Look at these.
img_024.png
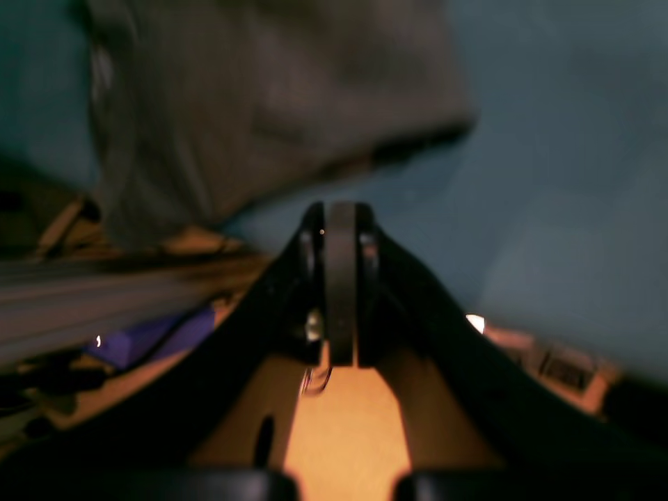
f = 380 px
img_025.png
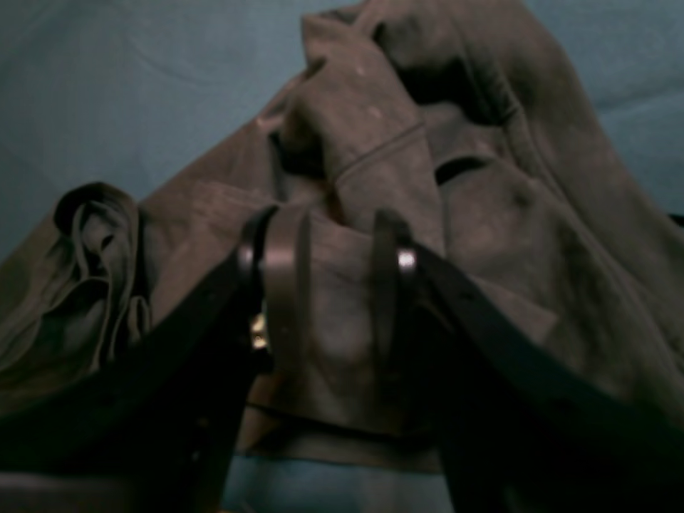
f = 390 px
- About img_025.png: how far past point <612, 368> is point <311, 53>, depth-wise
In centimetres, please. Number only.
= 3.3
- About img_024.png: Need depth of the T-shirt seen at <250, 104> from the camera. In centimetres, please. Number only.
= 22.2
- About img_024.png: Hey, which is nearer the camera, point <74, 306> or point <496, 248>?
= point <496, 248>
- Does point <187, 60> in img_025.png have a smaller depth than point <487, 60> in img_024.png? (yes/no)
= no
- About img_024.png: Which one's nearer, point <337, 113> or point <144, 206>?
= point <337, 113>
